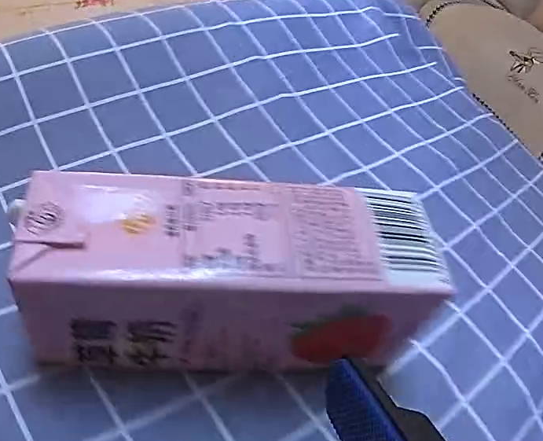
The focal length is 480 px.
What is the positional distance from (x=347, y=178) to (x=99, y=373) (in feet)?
0.462

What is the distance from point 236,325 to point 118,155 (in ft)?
0.354

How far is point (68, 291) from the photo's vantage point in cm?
10.6

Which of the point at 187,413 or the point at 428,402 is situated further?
the point at 428,402

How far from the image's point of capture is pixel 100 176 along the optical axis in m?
0.126

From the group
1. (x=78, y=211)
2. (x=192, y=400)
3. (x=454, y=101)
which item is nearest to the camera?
(x=78, y=211)

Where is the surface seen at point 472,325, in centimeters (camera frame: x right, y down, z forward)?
(8.5, 4.1, 18.5)

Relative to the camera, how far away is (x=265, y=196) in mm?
134

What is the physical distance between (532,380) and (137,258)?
0.549ft

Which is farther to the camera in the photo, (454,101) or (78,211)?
(454,101)

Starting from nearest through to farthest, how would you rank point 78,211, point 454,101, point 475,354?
point 78,211 → point 475,354 → point 454,101

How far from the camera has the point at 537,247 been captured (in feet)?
0.753

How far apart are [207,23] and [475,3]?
1469mm

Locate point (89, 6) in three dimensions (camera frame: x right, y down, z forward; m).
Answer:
(-0.571, -0.728, 1.429)

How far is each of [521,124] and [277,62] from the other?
3.528ft

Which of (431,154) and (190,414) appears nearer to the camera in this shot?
(190,414)

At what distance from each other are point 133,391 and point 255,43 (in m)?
0.197

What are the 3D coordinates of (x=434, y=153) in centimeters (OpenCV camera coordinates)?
(9.2, -3.6, 25.6)

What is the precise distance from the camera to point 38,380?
0.129 meters

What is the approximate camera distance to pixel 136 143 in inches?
8.10

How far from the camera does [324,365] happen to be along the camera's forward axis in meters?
0.153

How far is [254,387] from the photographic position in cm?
14.7

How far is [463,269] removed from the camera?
8.04 inches
